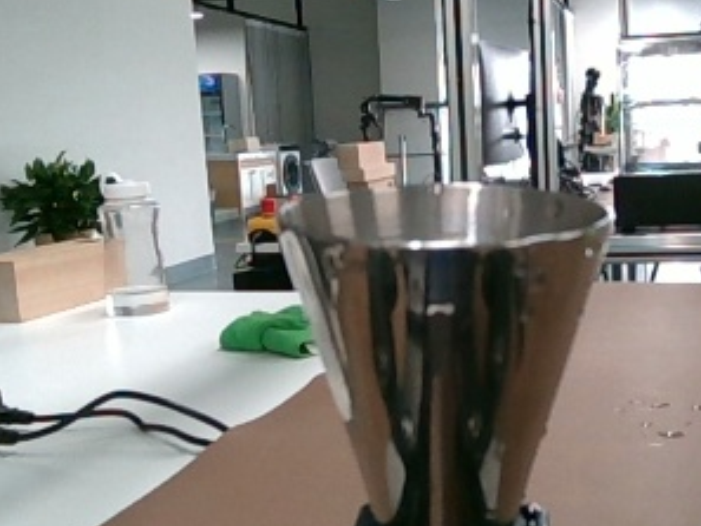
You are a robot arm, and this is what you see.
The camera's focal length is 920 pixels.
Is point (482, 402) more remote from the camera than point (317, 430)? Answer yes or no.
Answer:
no
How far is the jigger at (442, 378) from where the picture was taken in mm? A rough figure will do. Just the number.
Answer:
119
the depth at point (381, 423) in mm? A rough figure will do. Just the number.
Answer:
126
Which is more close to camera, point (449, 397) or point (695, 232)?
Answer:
point (449, 397)
